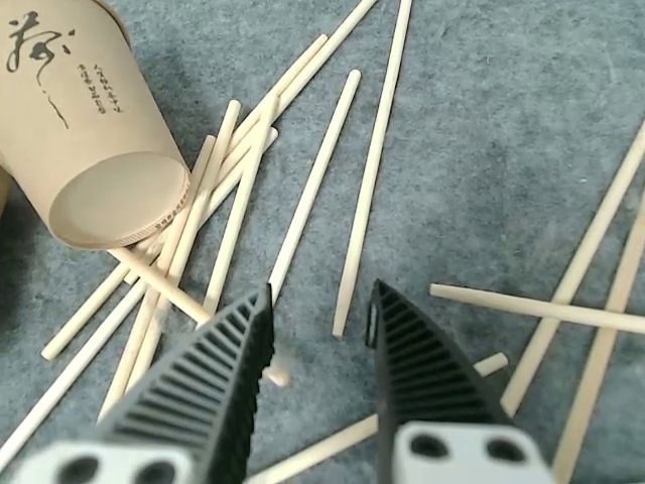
**Question:** how far is it point column 416, row 275 to point column 361, row 73
In inches, please.
**Answer:** Approx. 4.1 inches.

**Question:** From this vantage point, how far off is point column 70, row 74? In inches, please.
**Answer:** Approx. 6.2 inches.

**Question:** Please estimate how far point column 469, row 306 lies from point column 243, row 334. In inches, please.
**Answer:** Approx. 3.9 inches.

**Question:** Is point column 416, row 275 further back in the scene than point column 361, row 73? Answer yes or no.
**Answer:** No.

